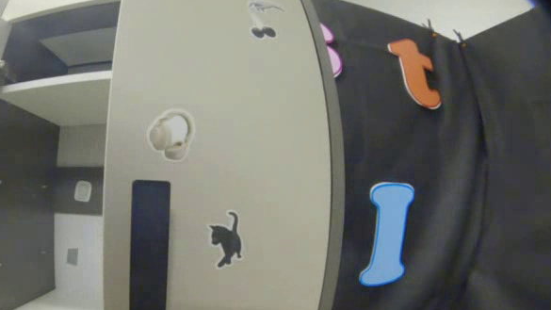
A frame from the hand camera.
please estimate depth for the spot at pixel 43,136
Answer in centimetres. Leave out the unit.
Answer:
48.1
Is the spot at pixel 96,269 in front of the spot at pixel 402,277, as seen from the camera?
Answer:
yes
How far back from the lens is the spot at pixel 43,203 (centimetres)? Leave out the unit.
Answer:
47.5
What depth does the camera see the spot at pixel 399,106 at (centimetres)? Leave out the unit.
Answer:
84.7
what depth is the spot at pixel 372,120 at
Answer in centimetres. Leave out the unit.
Answer:
81.6
Measure the straight-line distance from the spot at pixel 96,269 to the spot at pixel 402,277. Answer in centimetres. Leave out the unit.
Answer:
83.4
the camera and the spot at pixel 362,32 less than 40 cm apart?
Answer:
no
Say how far the spot at pixel 43,136 is from the spot at pixel 399,106. Answer in centimetres. Leave out the unit.
Answer:
92.1
